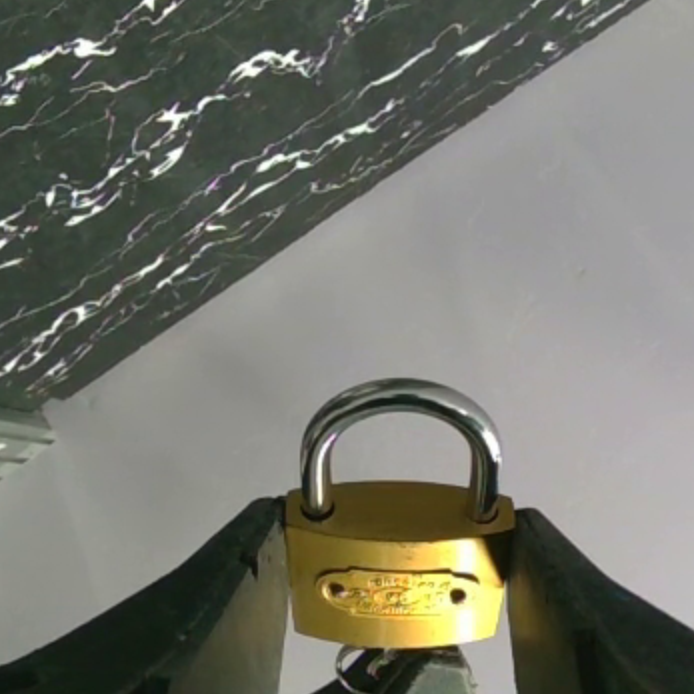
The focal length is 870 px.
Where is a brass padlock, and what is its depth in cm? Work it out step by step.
Pixel: (397, 543)
Opposite edges: (400, 381), (400, 647)
Size in pixels = 647 - 381 = 266 px
True size ≈ 4.5 cm
Distance = focal length · true size / size in pixels = 870 · 4.5 / 266 = 14.7 cm
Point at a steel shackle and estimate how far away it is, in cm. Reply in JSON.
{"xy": [403, 395], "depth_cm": 14.1}
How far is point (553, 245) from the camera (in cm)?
71.9
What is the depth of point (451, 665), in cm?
17.9
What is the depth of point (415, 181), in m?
0.72
